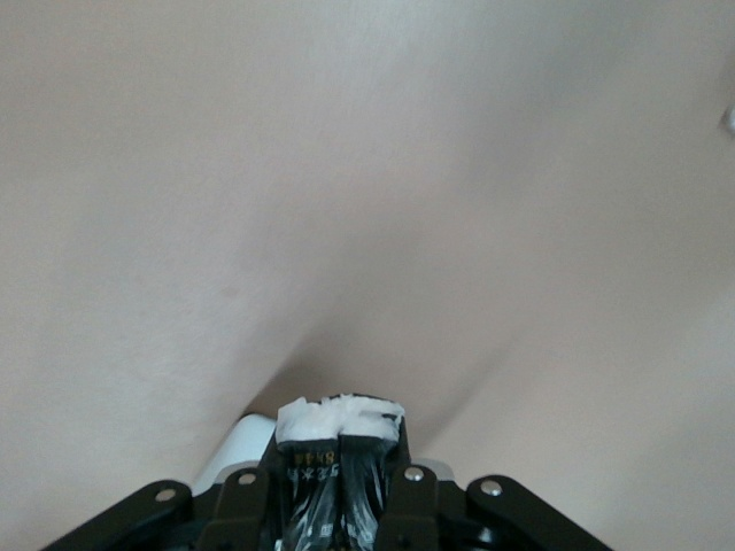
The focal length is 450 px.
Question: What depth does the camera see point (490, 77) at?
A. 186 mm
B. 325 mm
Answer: B. 325 mm

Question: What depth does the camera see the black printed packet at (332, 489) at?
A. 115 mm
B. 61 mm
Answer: A. 115 mm

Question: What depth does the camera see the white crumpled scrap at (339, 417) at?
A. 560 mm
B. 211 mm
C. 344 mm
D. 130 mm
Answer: D. 130 mm

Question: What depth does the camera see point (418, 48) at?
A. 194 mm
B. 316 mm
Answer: B. 316 mm

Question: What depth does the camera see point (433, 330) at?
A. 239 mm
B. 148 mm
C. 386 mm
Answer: C. 386 mm

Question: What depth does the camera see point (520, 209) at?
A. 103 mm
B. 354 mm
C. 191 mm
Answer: B. 354 mm

